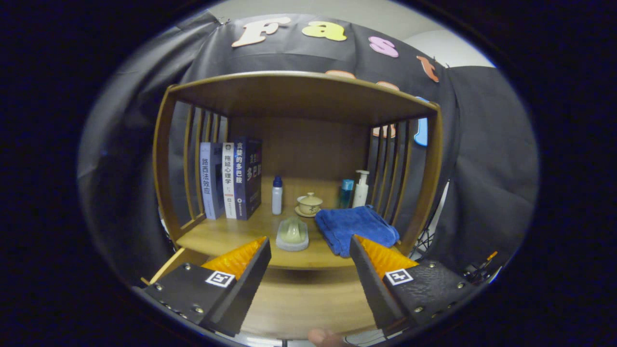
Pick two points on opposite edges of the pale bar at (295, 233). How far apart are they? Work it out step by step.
Physical size ≈ 7.1 cm
Endpoints: (276, 233), (308, 233)
Size in pixels = 308 - 276 = 32 px
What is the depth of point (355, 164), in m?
0.588
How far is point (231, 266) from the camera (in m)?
0.082
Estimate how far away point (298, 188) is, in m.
0.584
